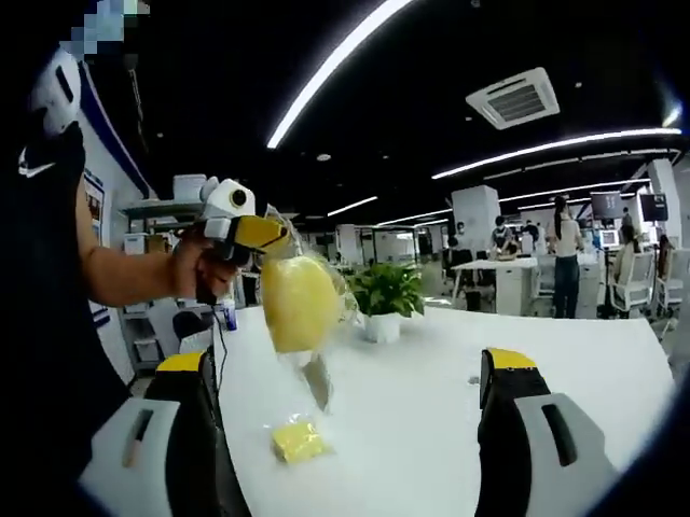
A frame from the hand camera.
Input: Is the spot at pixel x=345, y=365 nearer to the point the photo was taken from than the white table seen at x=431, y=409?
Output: no
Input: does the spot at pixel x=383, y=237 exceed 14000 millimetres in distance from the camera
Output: no
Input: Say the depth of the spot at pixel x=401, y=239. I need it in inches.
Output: 216.8 inches
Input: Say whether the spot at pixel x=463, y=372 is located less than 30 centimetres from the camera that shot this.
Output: no
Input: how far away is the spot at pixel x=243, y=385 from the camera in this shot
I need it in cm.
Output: 57.0 centimetres
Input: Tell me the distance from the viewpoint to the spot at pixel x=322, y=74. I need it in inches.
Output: 59.7 inches
